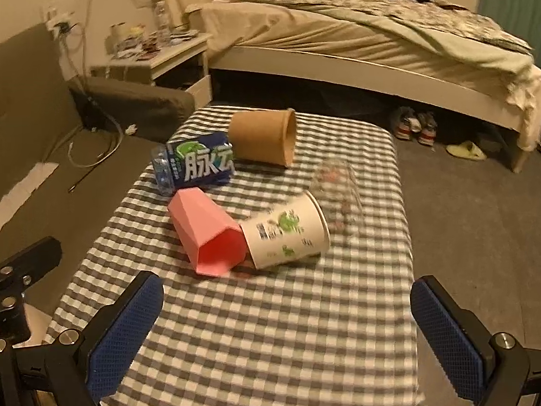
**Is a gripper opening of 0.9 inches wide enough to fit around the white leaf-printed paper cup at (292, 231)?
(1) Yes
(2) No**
2

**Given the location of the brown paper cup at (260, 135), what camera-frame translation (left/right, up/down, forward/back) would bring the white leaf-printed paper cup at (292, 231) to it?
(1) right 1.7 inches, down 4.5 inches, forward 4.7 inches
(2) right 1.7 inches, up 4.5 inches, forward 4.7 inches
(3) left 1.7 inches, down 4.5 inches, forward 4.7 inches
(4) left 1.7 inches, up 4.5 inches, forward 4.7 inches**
4

